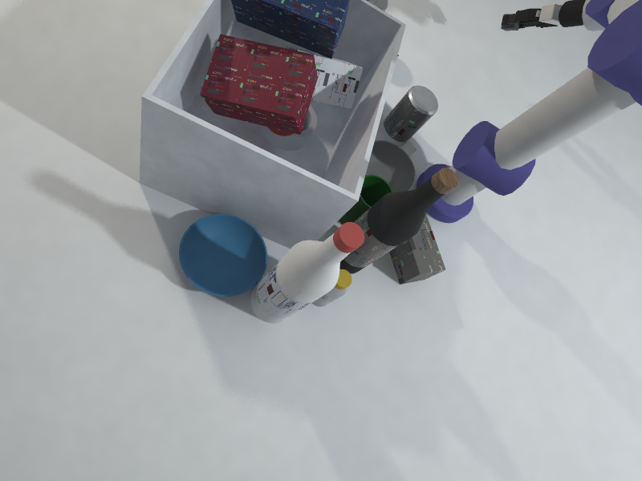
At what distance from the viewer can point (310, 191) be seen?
1.918ft

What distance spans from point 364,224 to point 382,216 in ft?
0.160

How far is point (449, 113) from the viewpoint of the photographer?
3.510ft

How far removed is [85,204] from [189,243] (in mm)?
167

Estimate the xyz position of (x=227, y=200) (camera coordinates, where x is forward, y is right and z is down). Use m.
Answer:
(0.665, -0.148, -0.064)

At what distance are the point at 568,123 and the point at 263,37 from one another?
0.587 metres

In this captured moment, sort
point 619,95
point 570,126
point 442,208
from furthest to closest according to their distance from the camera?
point 442,208 > point 570,126 > point 619,95

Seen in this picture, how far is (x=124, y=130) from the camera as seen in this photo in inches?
28.24

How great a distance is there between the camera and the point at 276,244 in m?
0.749

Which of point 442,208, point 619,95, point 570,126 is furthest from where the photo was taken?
point 442,208

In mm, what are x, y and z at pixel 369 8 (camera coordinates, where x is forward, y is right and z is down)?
(746, 86, -412)

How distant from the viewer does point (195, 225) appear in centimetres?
67.3

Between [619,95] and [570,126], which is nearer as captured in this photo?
[619,95]

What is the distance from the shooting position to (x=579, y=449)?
843mm

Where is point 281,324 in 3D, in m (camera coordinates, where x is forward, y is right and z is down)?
(0.700, -0.066, 0.139)

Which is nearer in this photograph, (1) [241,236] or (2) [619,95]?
(2) [619,95]

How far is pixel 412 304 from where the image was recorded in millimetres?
815

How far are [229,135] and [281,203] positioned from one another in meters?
0.136

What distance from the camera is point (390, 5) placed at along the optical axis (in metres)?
1.140

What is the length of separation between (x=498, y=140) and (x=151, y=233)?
61.3 cm

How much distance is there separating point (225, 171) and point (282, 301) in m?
0.200

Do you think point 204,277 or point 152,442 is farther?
point 204,277

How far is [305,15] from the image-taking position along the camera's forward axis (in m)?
0.610
